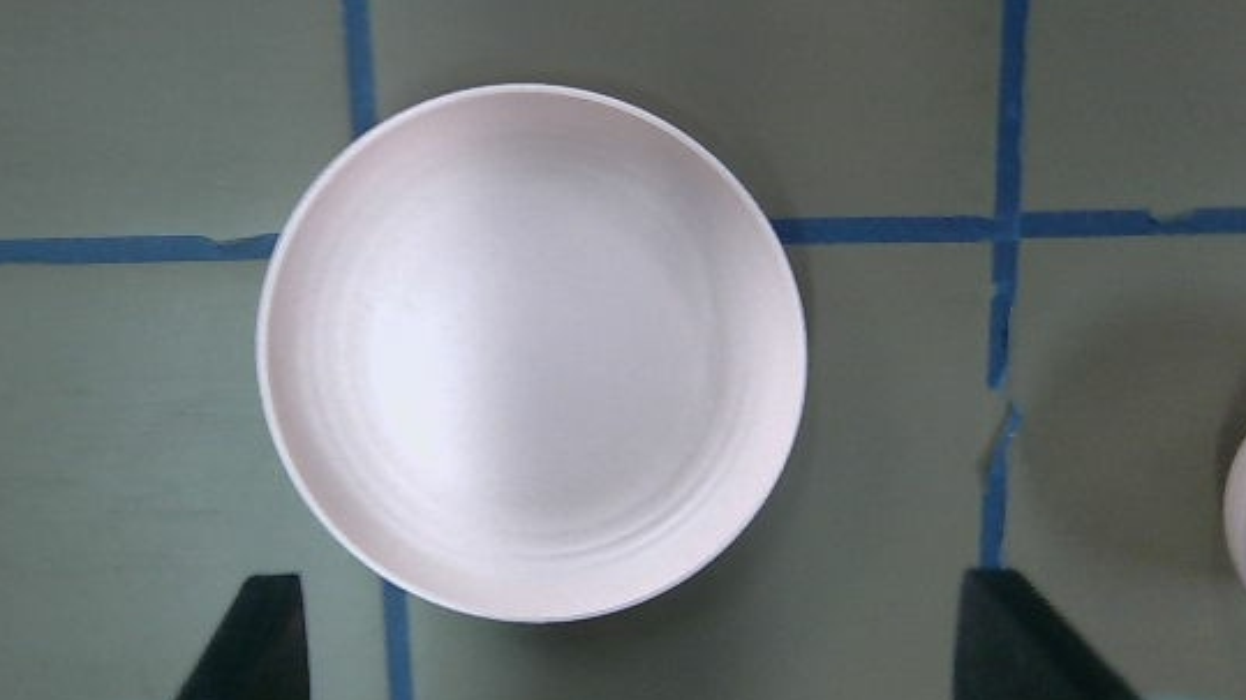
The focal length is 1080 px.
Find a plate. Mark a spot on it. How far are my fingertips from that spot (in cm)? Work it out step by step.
Where the fingertips would meet: at (628, 602), depth ≈ 15.9 cm
Plate: at (528, 345), depth ≈ 40.9 cm
Forward = object depth - fingertip depth = 40.9 - 15.9 = 25.0 cm
Right of the fingertips ≈ -2.0 cm
Down from the fingertips ≈ -3.7 cm
Straight-line distance = sqrt(forward^2 + right^2 + down^2) = sqrt(25.0^2 + (-2.0)^2 + (-3.7)^2) = 25.4 cm
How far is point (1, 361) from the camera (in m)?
0.416
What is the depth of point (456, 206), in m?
0.397
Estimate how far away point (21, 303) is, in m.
0.412
